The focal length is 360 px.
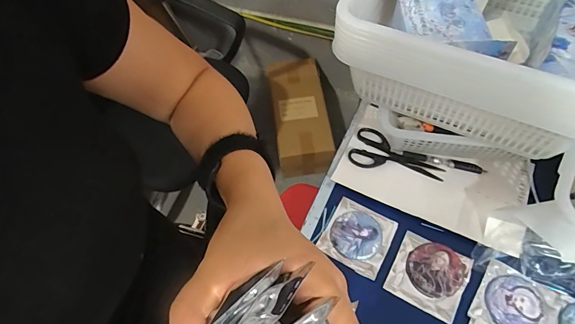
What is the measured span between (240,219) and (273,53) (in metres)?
1.539

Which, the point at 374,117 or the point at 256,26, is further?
the point at 256,26

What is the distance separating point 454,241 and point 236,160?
0.395 metres

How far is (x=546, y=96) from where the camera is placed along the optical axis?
0.372m

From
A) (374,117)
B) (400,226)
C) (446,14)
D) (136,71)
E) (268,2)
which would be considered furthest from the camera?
(268,2)

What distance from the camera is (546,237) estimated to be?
43.9cm

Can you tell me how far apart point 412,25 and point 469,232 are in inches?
11.81

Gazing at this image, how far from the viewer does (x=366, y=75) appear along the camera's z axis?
19.60 inches

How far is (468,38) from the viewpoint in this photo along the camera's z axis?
44.0cm

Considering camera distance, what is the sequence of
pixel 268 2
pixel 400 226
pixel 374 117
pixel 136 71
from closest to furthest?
1. pixel 136 71
2. pixel 400 226
3. pixel 374 117
4. pixel 268 2

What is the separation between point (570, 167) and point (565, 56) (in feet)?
0.513

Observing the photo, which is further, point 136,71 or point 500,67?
point 500,67

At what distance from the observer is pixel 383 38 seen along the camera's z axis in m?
0.415

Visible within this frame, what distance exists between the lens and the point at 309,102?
4.692 ft

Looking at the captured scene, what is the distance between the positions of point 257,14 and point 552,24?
1206mm

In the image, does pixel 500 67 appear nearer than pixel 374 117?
Yes

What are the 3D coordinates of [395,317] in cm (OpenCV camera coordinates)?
(14.4, 20.7, 48.0)

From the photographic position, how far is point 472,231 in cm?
51.8

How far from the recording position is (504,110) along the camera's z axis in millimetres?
405

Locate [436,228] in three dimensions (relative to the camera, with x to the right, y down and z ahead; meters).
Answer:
(0.219, 0.098, 0.529)

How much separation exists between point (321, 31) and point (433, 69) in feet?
3.486

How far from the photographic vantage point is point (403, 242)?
1.723 feet

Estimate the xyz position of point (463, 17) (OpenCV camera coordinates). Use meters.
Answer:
(0.225, -0.185, 0.462)
